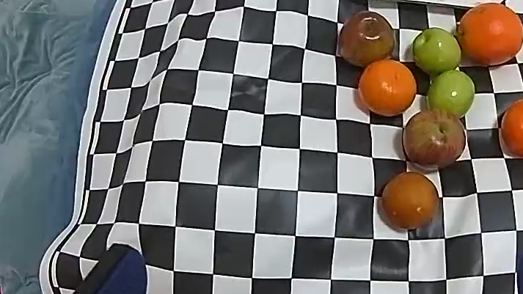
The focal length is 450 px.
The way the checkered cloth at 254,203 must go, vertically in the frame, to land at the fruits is up.
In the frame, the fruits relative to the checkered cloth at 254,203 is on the right.
